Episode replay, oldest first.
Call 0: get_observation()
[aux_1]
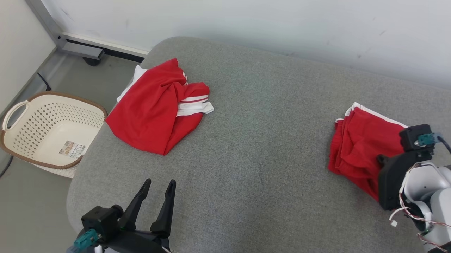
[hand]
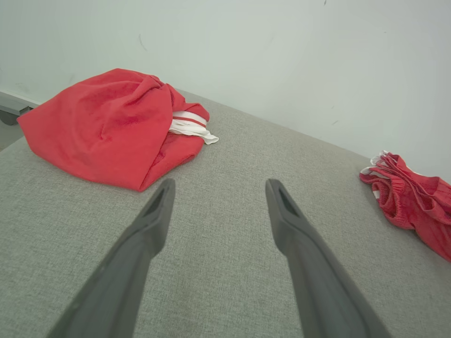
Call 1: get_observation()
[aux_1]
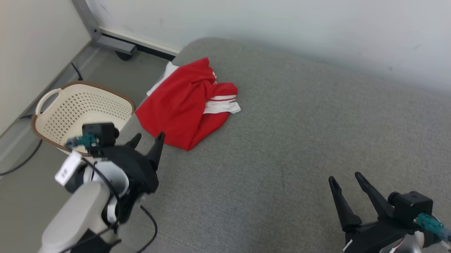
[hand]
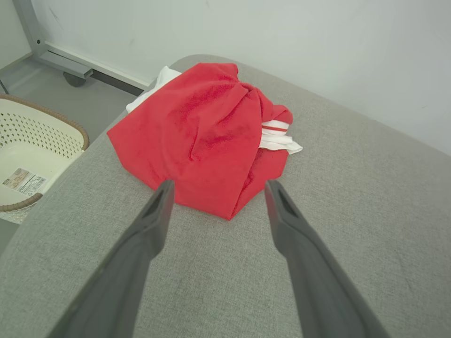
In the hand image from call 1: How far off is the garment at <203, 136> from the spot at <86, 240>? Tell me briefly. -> About 14.0 cm.
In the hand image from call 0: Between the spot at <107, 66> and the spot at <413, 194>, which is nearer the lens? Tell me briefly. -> Closer: the spot at <413, 194>
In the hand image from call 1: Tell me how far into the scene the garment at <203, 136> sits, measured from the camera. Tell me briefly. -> Approximately 21.8 cm.
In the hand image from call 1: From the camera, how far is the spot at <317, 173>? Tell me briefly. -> Its depth is about 27.8 cm.
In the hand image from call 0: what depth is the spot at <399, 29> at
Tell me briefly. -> 49.4 cm, roughly.
